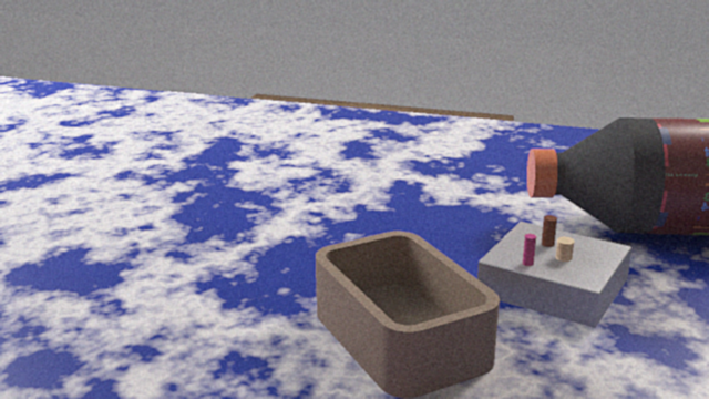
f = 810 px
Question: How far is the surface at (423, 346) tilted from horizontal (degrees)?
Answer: ~90 degrees.

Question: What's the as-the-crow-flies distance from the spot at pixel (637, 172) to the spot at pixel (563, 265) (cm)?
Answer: ~8.1 centimetres.

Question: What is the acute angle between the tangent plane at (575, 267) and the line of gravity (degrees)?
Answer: ~90 degrees.

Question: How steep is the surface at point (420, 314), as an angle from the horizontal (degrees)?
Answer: ~0 degrees.

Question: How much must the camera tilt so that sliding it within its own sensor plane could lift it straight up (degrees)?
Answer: ~23 degrees.

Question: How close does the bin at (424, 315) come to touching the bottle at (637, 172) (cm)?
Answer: ~10.0 centimetres.

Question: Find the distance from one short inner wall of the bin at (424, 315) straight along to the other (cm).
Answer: ~7.8 centimetres.

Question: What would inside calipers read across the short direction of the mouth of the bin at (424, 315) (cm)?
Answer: ~4.8 centimetres.

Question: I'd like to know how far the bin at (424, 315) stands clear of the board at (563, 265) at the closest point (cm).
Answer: ~2.7 centimetres.

